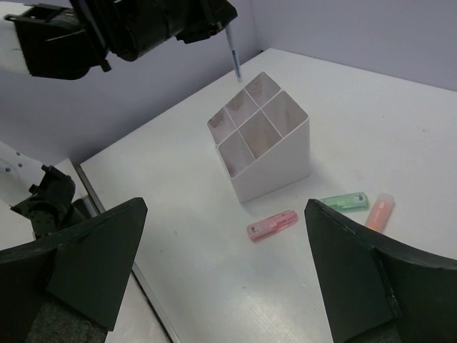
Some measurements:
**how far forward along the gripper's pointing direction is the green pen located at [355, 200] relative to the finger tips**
6.6 in.

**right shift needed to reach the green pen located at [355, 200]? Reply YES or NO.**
YES.

